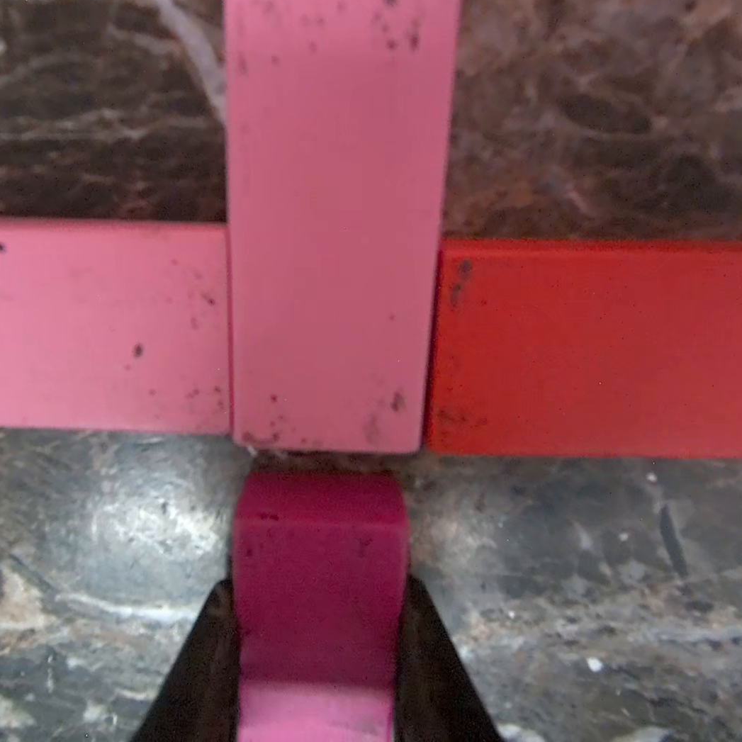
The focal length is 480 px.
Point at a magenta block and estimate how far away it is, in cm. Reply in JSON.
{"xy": [318, 533], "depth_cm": 7.7}
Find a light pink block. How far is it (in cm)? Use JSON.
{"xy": [339, 200], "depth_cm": 6.3}
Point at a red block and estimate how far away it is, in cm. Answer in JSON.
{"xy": [653, 353], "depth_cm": 6.8}
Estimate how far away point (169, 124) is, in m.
0.075
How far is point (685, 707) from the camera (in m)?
0.103
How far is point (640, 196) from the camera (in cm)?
7.7
